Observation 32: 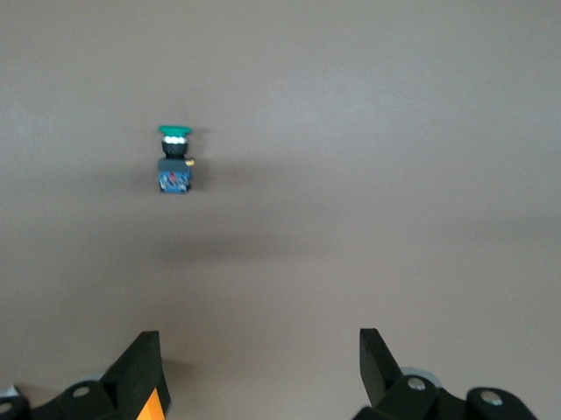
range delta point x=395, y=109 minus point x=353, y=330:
-64 mm
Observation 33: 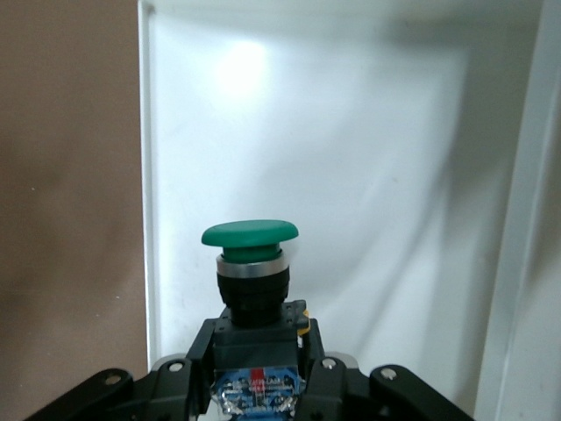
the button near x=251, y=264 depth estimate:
130 mm
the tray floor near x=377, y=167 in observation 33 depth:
181 mm
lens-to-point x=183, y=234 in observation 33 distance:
187 mm
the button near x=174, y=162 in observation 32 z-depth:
400 mm
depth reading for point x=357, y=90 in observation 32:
407 mm
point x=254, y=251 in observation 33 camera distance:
133 mm
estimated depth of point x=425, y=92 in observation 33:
175 mm
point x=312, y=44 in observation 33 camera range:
170 mm
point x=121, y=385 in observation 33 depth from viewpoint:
105 mm
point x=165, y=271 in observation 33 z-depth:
192 mm
